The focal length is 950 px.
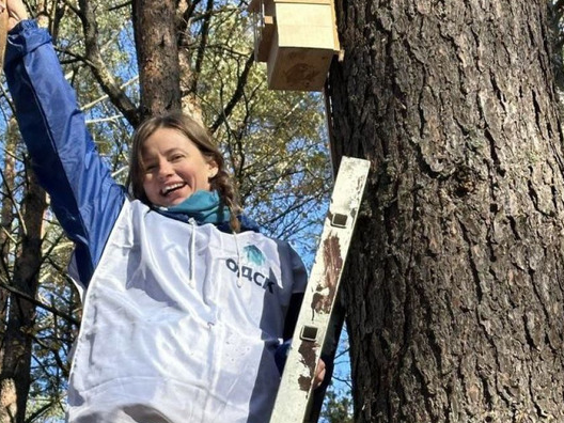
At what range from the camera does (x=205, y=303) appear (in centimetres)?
204

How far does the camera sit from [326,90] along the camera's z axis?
7.54 feet

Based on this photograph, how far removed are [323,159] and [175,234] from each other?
7.31 meters

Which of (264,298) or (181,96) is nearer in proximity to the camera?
(264,298)

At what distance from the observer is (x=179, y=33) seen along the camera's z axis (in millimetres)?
5772

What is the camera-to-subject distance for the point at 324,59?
2.21 m

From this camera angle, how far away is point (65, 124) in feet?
6.84

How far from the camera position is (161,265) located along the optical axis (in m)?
2.08

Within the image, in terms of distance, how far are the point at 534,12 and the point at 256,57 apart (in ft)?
2.80

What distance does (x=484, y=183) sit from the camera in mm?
1837

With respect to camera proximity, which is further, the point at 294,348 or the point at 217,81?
the point at 217,81

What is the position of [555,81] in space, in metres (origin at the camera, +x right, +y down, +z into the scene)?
(0.58, -0.28, 2.05)

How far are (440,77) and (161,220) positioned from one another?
71 cm

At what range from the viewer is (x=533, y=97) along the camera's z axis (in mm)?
1952

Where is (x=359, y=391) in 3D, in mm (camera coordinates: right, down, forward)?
(153, 357, 1887)

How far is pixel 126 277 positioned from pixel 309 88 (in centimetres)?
68

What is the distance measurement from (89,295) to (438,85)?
2.80 ft

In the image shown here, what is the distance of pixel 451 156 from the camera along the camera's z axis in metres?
1.87

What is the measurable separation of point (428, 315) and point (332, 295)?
195 mm

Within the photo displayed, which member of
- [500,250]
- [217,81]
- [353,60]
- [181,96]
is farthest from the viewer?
[217,81]

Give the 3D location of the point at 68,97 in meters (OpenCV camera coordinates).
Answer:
(-0.48, -0.26, 2.12)

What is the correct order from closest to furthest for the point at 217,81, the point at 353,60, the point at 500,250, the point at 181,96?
1. the point at 500,250
2. the point at 353,60
3. the point at 181,96
4. the point at 217,81
